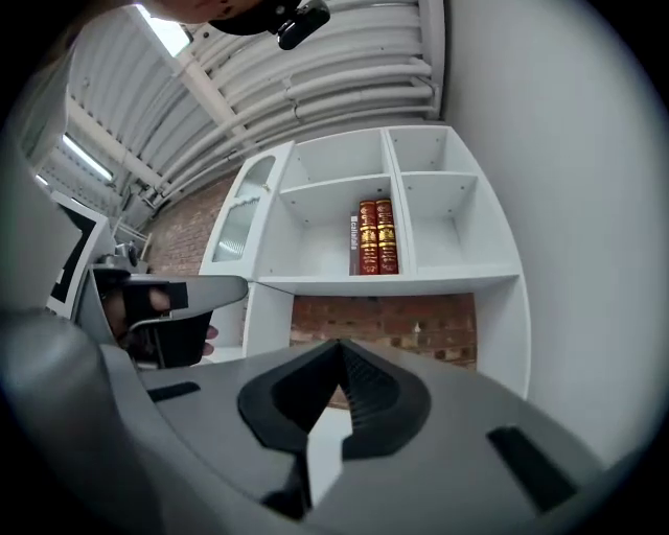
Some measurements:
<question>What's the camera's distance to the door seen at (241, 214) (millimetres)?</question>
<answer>535</answer>
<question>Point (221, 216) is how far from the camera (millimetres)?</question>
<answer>563</answer>
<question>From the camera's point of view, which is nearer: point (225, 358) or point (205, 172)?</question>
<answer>point (225, 358)</answer>
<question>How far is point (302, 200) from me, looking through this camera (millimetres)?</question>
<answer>555</answer>
